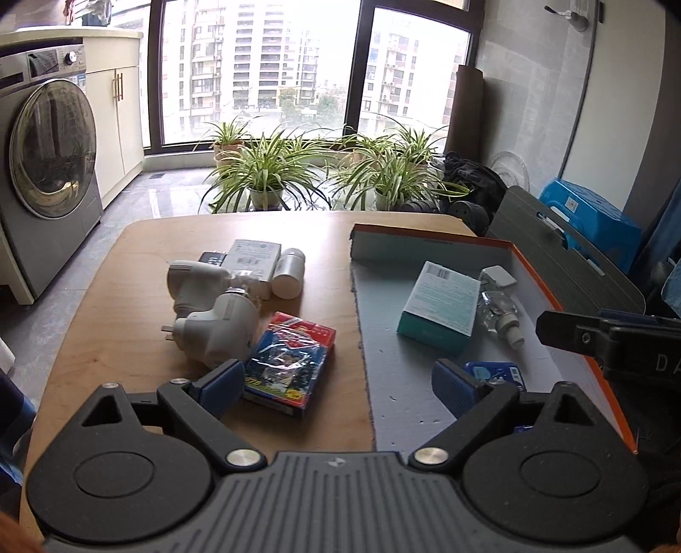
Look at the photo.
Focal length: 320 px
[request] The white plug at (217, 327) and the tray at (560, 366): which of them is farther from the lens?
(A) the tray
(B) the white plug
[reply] (A)
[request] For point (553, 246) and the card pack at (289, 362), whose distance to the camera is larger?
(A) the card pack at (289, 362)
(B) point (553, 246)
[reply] (B)
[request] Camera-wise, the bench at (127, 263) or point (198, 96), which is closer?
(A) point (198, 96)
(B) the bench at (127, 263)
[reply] (B)
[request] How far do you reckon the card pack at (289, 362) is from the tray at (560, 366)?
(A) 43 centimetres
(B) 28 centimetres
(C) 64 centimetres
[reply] (B)
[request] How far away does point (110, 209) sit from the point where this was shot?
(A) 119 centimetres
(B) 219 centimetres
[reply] (A)
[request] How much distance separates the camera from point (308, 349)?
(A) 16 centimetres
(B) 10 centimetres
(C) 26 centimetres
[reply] (C)
